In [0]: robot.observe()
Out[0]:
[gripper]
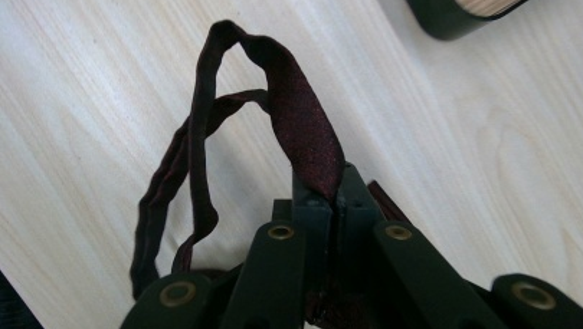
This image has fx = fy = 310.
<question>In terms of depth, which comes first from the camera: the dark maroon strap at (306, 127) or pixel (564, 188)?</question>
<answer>the dark maroon strap at (306, 127)</answer>
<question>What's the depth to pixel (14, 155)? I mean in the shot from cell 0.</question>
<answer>0.15 meters</answer>
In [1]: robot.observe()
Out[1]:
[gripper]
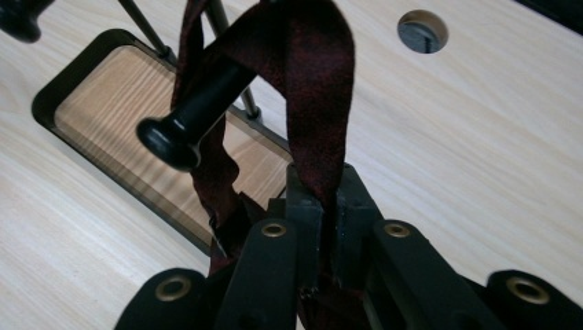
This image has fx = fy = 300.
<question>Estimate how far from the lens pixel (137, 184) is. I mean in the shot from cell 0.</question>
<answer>0.16 meters</answer>
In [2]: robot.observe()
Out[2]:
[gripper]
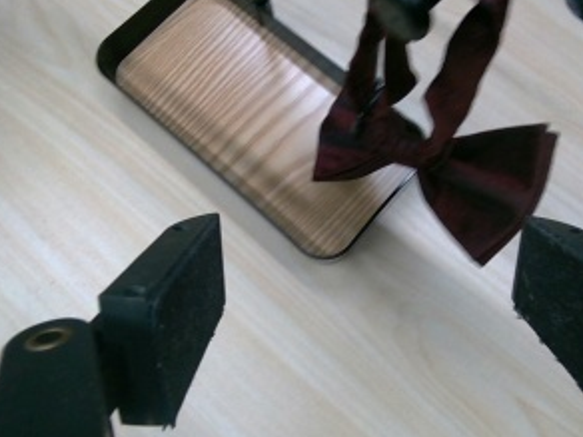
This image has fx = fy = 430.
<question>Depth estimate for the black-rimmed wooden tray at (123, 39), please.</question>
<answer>0.29 meters</answer>
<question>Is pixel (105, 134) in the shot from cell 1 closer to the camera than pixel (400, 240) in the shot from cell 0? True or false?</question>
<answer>false</answer>
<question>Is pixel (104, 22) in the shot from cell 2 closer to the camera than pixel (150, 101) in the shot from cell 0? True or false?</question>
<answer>false</answer>
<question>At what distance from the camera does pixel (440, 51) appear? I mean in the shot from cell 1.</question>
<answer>0.28 meters</answer>
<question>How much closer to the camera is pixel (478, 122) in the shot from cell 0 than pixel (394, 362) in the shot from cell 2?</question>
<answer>0.07 meters</answer>
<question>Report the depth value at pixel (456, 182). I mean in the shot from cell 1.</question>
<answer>0.25 meters</answer>
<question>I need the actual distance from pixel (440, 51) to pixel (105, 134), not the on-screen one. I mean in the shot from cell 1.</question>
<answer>0.31 meters</answer>
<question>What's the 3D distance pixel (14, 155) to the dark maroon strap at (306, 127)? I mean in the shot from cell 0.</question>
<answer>0.15 meters</answer>
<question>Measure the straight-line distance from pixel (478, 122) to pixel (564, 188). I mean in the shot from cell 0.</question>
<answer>0.07 meters</answer>
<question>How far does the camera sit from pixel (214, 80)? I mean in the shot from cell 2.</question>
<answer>0.29 meters</answer>
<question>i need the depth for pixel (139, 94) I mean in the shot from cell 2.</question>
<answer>0.29 meters</answer>
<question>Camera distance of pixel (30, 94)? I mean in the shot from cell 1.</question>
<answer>0.26 meters</answer>
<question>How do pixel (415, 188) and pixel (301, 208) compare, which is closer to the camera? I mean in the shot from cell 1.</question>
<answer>pixel (301, 208)</answer>
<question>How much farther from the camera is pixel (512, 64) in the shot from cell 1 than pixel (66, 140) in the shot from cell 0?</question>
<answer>0.13 meters</answer>
